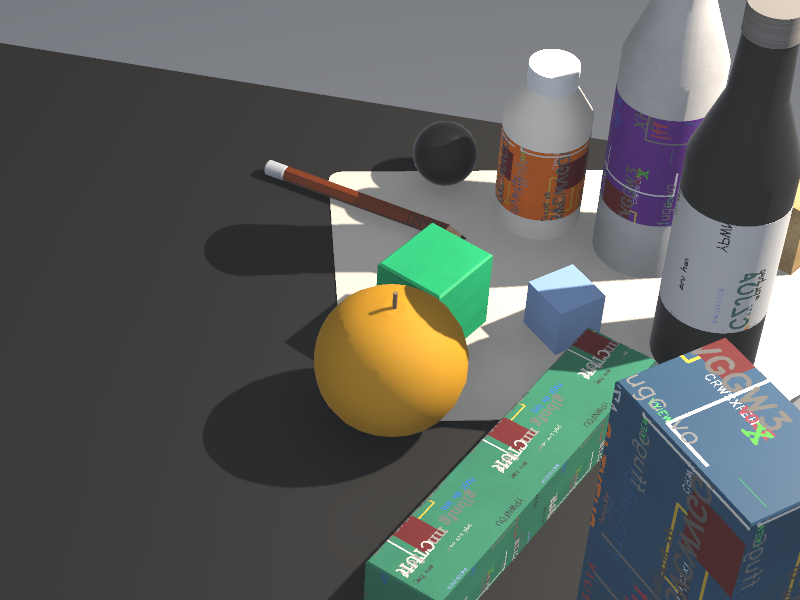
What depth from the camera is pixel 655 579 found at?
31.97 inches

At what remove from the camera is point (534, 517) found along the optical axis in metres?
0.92

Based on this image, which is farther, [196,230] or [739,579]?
[196,230]

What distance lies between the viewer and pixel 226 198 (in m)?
1.13

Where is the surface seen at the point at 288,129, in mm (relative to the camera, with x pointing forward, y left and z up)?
(1181, 71, 109)

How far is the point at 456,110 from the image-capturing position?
8.574ft

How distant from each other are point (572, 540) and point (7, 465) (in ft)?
0.96

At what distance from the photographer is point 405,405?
93.9 cm

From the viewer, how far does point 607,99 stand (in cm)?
265.1

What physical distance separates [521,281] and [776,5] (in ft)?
0.84

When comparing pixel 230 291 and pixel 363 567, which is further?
pixel 230 291

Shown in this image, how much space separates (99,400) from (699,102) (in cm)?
36.3

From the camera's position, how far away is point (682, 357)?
31.52 inches

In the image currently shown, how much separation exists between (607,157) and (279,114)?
0.786 feet

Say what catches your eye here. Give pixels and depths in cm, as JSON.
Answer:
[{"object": "pencil", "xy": [353, 197], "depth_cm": 111.9}]

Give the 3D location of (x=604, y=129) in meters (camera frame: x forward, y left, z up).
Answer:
(2.597, -0.287, 0.240)

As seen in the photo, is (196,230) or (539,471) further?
(196,230)

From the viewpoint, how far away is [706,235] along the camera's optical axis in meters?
0.96
